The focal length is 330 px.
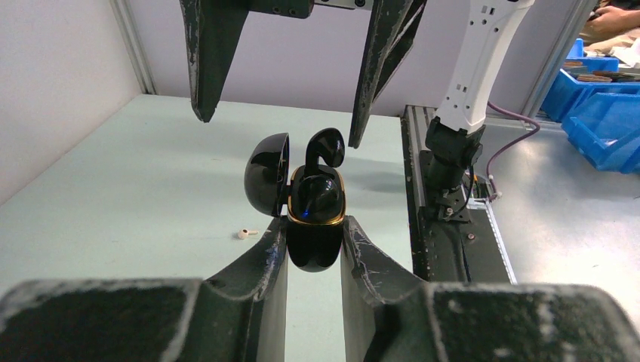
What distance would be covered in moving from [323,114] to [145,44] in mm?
510

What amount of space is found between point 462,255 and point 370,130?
0.379m

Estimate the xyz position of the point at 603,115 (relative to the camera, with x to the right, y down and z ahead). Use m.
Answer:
(0.635, -0.150, 0.726)

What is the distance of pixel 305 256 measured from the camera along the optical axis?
0.310 feet

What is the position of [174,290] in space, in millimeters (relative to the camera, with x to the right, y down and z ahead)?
(-16, 12, 34)

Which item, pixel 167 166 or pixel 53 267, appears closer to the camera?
pixel 53 267

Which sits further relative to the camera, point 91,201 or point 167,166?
point 167,166

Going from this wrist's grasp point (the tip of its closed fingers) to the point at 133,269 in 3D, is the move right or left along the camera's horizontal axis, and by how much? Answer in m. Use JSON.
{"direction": "left", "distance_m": 0.277}

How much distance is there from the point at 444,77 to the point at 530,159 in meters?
0.280

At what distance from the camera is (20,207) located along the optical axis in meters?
0.556

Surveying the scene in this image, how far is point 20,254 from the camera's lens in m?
0.488

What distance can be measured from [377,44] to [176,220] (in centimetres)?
51.0

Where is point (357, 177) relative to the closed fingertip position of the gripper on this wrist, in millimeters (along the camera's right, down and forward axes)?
(71, -26, 499)

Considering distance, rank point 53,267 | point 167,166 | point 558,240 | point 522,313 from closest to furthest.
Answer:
1. point 522,313
2. point 53,267
3. point 558,240
4. point 167,166

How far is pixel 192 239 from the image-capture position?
51.8 cm

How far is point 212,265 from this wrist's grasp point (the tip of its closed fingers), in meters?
0.387

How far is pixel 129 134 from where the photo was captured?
0.733m

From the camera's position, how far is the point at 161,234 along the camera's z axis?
524 mm

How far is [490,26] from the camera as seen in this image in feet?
1.347

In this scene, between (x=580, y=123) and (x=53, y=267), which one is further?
(x=580, y=123)

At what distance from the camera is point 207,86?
0.152 metres

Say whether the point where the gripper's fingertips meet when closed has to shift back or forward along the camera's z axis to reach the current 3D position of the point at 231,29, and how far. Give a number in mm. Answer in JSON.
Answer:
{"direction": "forward", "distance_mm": 20}

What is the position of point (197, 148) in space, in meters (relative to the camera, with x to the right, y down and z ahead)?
(-0.271, -0.070, 0.703)

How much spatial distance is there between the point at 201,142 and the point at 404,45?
0.628 meters

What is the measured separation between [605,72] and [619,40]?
0.390m

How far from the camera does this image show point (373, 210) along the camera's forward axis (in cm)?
58.0

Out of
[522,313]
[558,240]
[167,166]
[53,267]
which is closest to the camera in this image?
[522,313]
